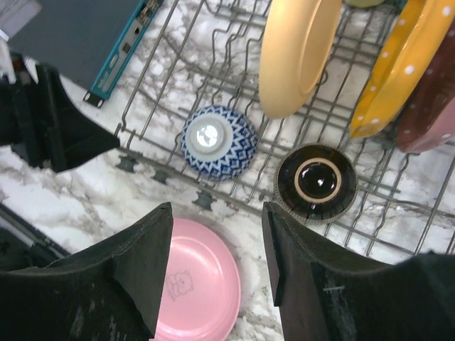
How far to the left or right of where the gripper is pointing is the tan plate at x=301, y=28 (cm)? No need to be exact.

7 centimetres to the right

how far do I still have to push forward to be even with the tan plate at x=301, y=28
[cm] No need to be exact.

18 centimetres

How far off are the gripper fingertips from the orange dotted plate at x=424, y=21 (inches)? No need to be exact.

8 inches

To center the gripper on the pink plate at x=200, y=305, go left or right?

left

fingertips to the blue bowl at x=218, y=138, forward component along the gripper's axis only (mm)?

194 millimetres

